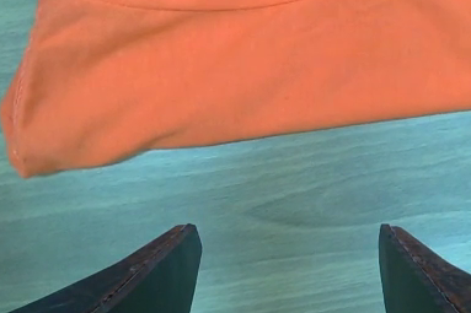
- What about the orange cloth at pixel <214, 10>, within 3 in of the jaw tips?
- No
